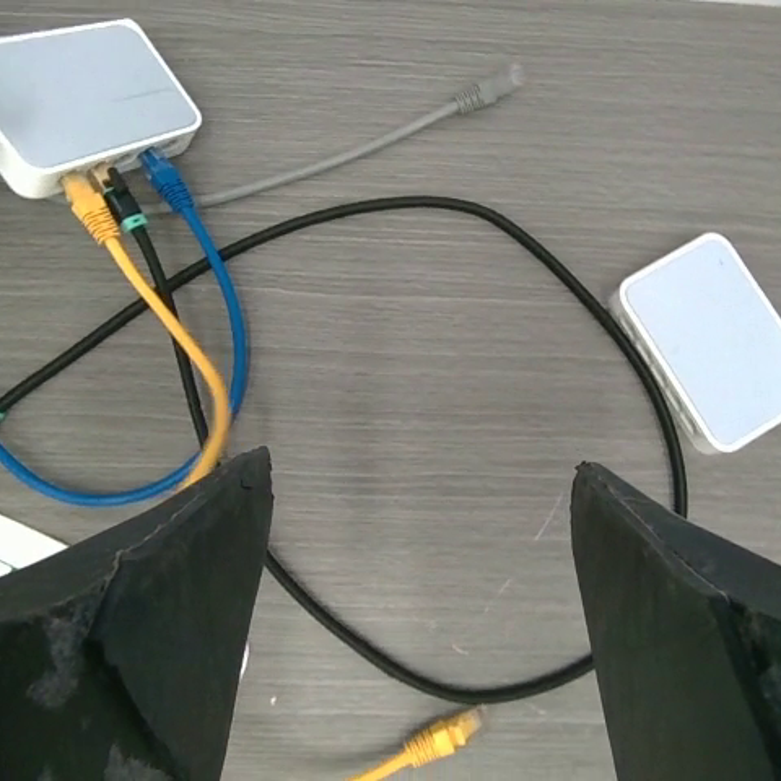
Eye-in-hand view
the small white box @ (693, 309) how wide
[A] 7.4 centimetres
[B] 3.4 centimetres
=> [A] 7.4 centimetres
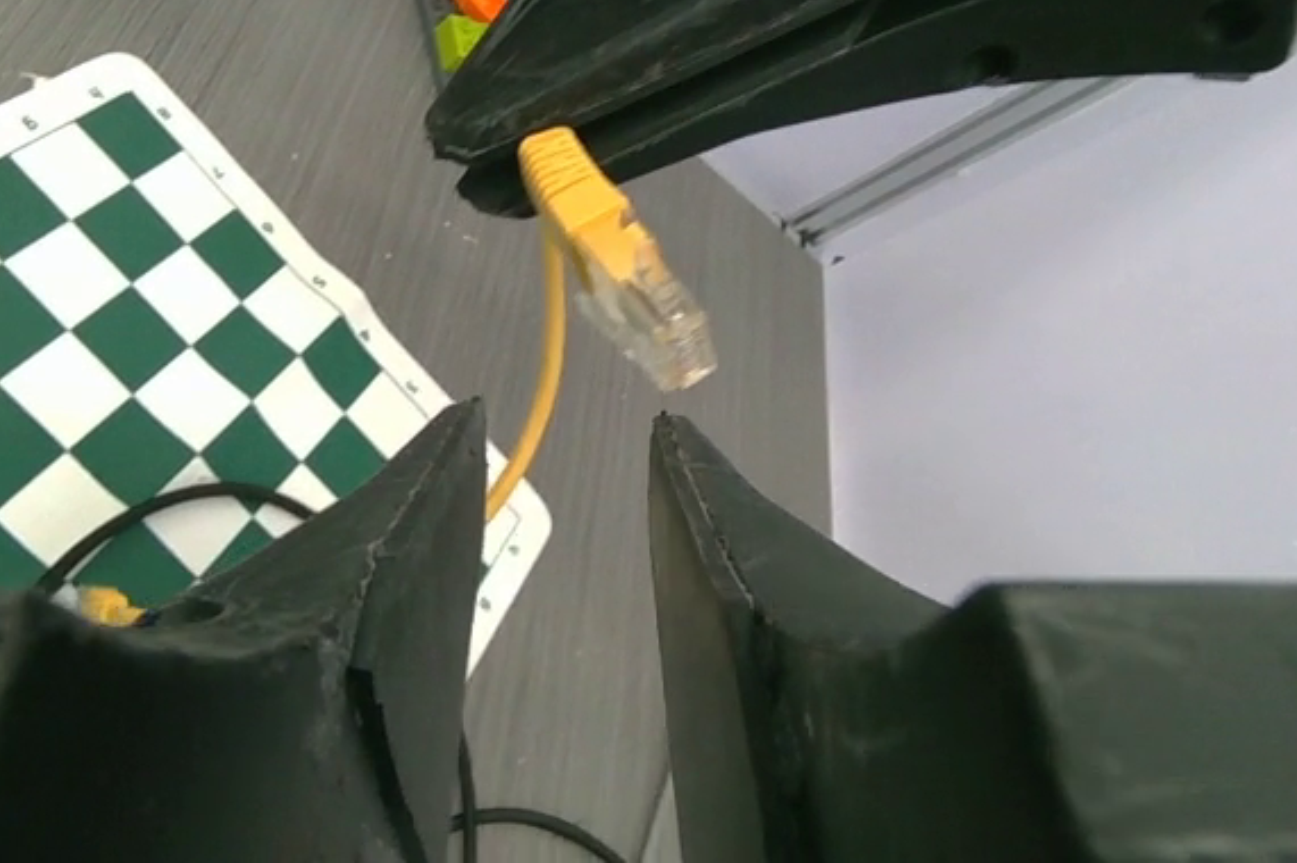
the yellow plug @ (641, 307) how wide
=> 1.1 centimetres.
